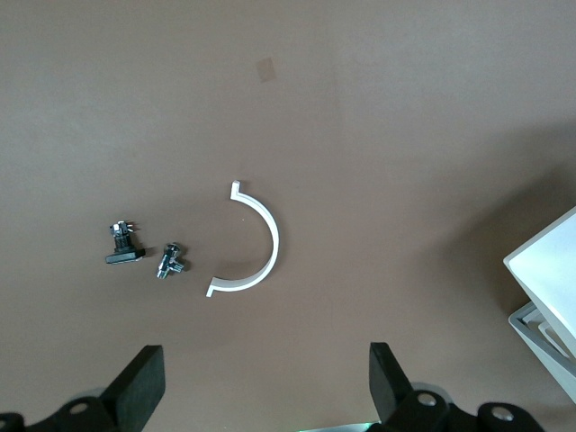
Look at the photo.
**Question:** What's the spacing between the jaw tips and the white curved clip? Tell me briefly.
**Answer:** Around 42.3 cm, I'd say.

